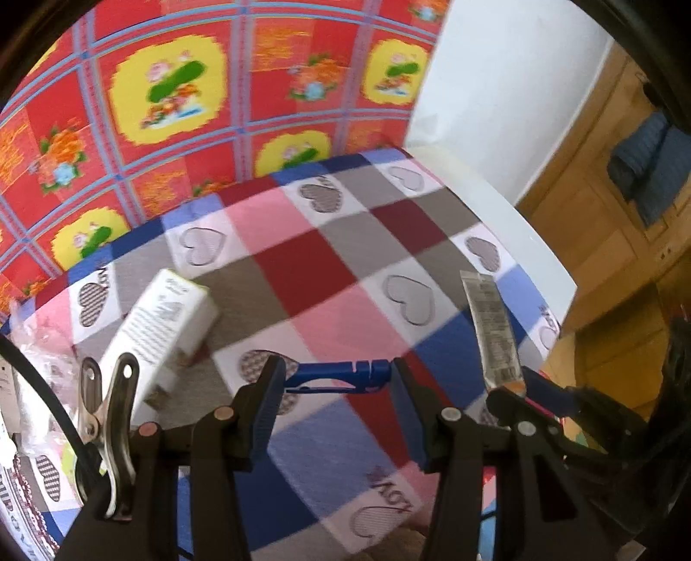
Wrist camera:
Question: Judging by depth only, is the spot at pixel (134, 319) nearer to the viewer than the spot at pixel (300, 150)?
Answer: yes

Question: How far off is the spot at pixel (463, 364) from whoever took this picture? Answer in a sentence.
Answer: That's 22.4cm.

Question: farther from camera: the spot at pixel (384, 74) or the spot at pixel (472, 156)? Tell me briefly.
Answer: The spot at pixel (472, 156), by depth.

